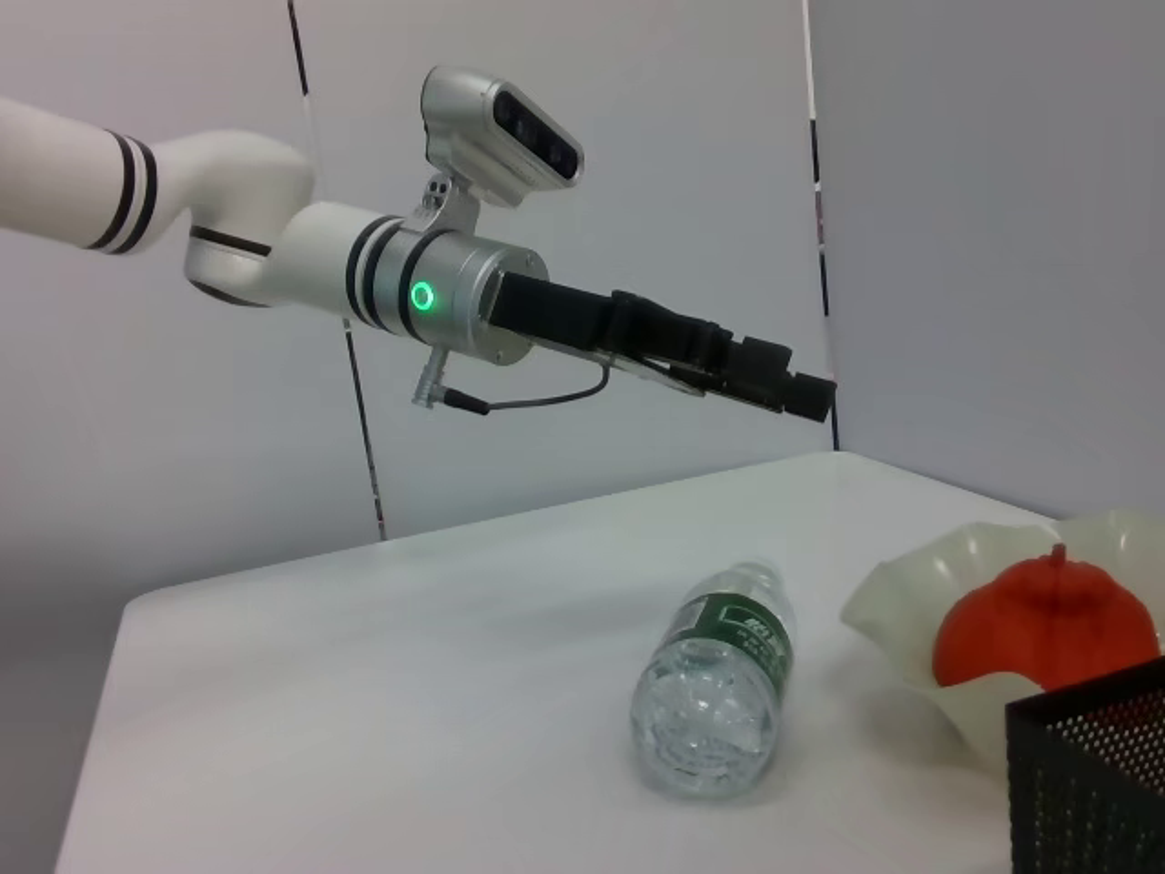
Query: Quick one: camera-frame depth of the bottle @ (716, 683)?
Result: about 0.439 meters
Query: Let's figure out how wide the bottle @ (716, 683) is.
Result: about 0.059 meters
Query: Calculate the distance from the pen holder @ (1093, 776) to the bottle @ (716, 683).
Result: about 0.202 meters
